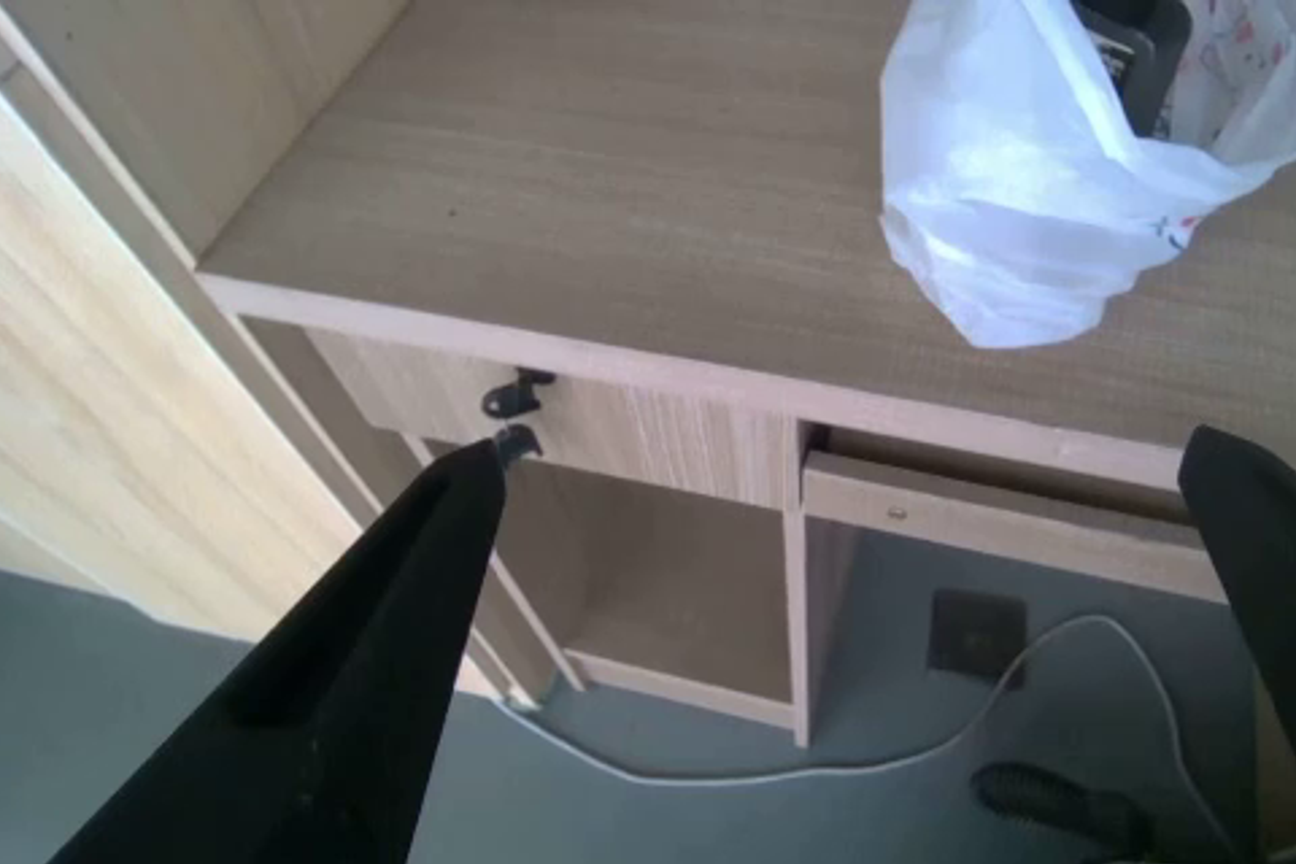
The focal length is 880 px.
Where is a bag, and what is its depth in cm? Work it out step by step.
Pixel: (1054, 163)
Endpoints: (881, 174), (1273, 174)
Size in the image = 1273 - 881 = 392 px
True size: about 15.4 cm
Distance from the camera = focal length * true size / size in the image = 880 * 15.4 / 392 = 34.6 cm
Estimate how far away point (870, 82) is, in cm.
51.3
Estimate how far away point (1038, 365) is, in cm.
39.8
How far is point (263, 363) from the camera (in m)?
0.517
